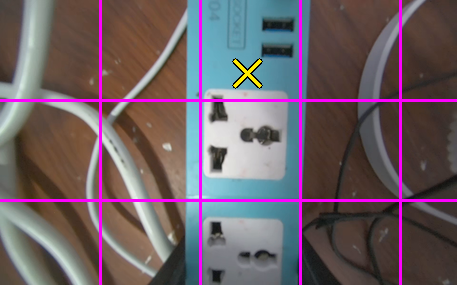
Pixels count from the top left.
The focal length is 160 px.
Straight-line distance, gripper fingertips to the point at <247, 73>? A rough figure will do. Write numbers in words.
eighty-three millimetres
